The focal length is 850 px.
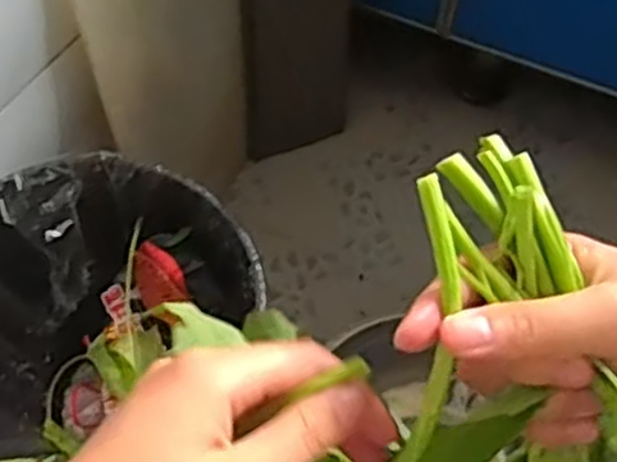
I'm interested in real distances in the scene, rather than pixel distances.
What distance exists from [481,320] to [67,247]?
0.428 metres

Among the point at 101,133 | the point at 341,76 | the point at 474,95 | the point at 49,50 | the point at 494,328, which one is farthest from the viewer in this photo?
the point at 474,95

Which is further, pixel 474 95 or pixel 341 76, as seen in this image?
pixel 474 95

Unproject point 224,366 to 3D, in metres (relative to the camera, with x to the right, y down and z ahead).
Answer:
(-0.028, 0.044, 0.280)

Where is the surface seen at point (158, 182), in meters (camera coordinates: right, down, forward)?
(-0.111, -0.036, 0.620)

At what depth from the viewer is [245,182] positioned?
952 millimetres

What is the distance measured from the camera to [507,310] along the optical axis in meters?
0.281

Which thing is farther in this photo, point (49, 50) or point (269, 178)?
point (269, 178)

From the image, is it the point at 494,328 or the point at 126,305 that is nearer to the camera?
the point at 494,328

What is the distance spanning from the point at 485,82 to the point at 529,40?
0.945 feet

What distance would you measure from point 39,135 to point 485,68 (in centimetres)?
61.6

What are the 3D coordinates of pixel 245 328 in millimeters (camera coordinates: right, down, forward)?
(-31, 47, 418)

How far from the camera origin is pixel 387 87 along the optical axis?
3.407 feet

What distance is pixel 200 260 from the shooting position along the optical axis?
600mm

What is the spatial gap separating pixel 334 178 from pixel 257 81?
6.37 inches

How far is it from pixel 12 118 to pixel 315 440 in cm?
45.0

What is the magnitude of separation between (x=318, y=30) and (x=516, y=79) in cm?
32.0

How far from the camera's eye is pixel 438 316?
0.926 ft

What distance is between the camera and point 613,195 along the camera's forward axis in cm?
96.9

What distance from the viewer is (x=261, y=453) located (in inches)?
10.65

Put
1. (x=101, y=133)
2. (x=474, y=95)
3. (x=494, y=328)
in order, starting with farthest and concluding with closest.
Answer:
(x=474, y=95) → (x=101, y=133) → (x=494, y=328)

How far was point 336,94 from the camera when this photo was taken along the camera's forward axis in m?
0.973

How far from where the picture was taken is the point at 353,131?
1030 millimetres
